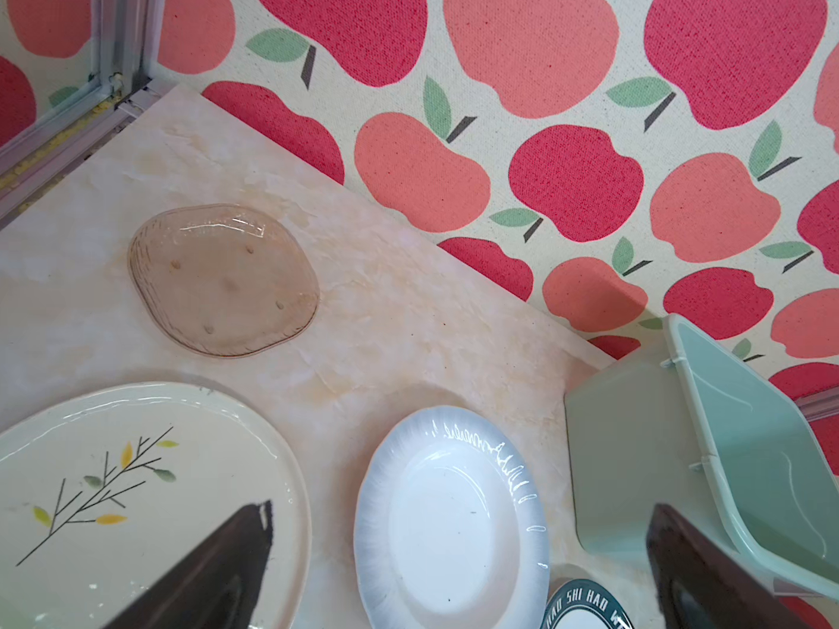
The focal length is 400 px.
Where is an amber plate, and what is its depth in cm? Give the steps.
Position in the image: (225, 281)
Endpoints: (150, 313), (295, 240)
Size in the image = sqrt((295 - 150)^2 + (313 - 240)^2) = 162 px
Real size: about 14.8 cm
Distance from the camera = focal length * real size / size in the image = 400 * 14.8 / 162 = 36.5 cm
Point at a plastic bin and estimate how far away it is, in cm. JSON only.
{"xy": [688, 434], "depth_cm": 40.9}
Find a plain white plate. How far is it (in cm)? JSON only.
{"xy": [451, 534], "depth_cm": 38.8}
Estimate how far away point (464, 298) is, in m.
0.57
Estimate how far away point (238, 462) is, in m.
0.31
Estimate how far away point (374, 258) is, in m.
0.50
